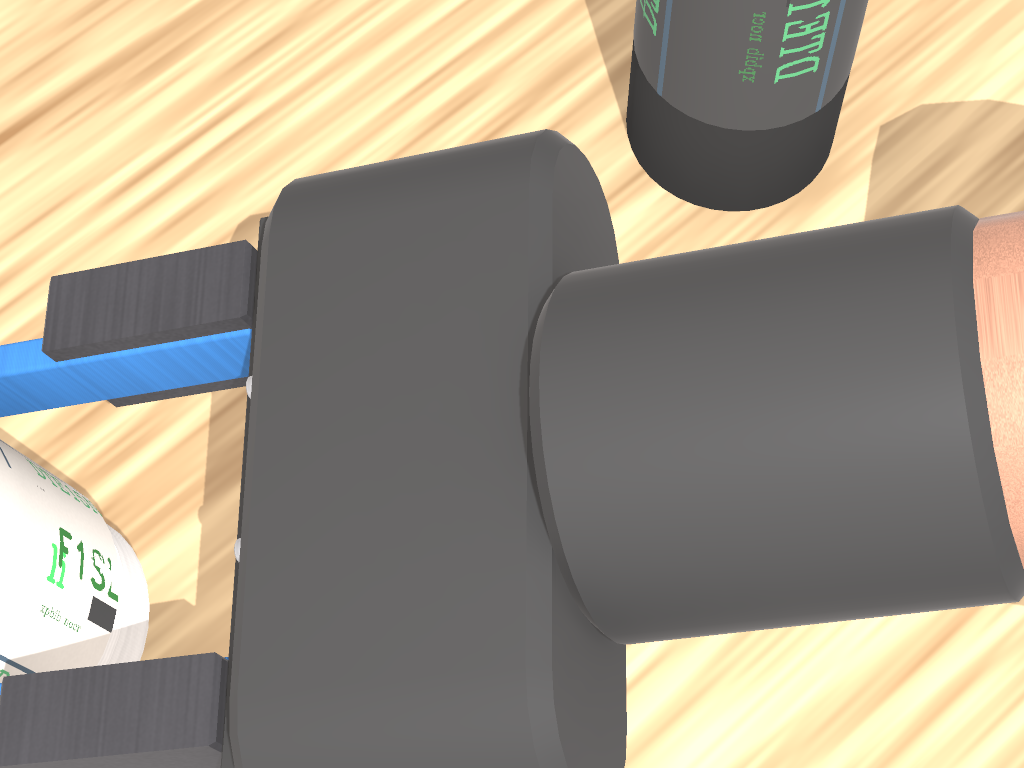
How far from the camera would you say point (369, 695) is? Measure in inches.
14.2

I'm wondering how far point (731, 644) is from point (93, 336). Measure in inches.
7.3

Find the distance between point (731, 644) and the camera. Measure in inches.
20.5

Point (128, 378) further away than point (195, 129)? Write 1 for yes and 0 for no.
0

